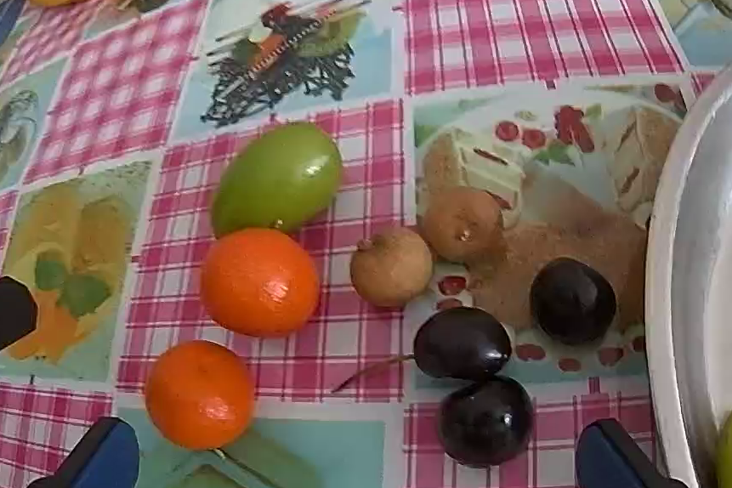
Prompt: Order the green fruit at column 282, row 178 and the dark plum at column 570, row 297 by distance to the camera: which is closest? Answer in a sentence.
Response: Comparing how far the green fruit at column 282, row 178 and the dark plum at column 570, row 297 are from the camera, the nearer is the dark plum.

